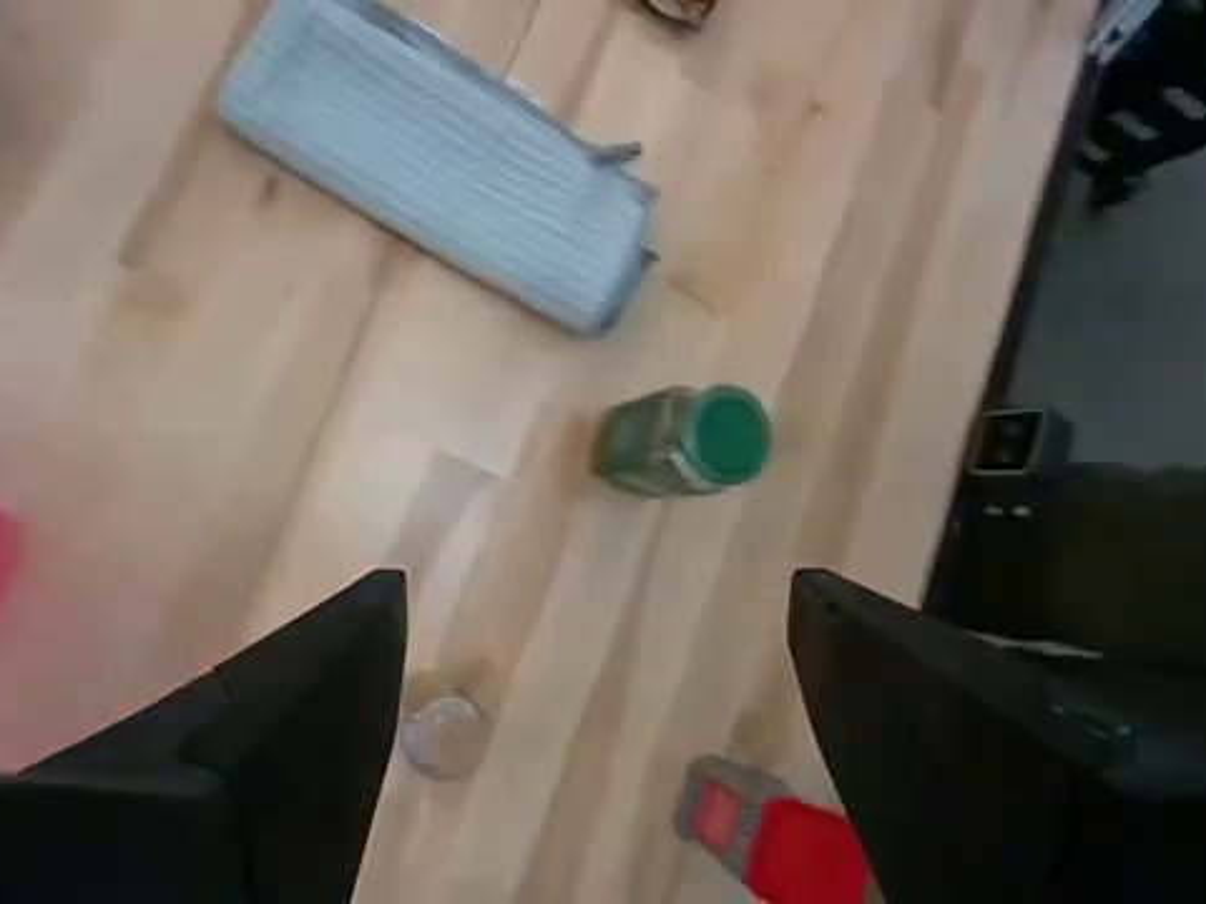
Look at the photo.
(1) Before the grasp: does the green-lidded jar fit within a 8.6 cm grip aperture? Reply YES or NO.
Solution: YES
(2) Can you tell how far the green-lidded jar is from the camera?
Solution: approx. 35.0 cm
